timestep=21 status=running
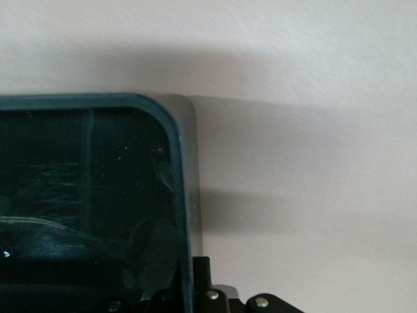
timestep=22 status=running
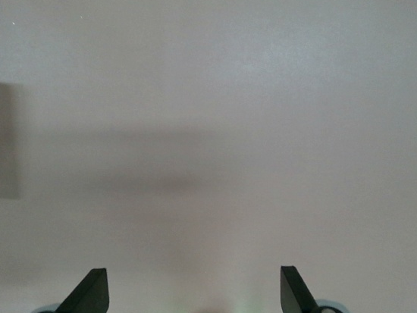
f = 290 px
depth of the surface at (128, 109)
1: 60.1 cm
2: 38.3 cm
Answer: 1
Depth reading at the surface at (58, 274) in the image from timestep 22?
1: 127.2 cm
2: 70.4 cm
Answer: 2
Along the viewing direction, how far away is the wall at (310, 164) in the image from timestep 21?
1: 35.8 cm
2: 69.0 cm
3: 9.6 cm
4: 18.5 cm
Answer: 4
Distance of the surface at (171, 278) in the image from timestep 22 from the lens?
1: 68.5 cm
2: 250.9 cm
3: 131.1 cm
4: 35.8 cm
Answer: 1
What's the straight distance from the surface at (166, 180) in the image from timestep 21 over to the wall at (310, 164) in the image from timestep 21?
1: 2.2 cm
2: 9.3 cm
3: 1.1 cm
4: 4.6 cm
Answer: 2
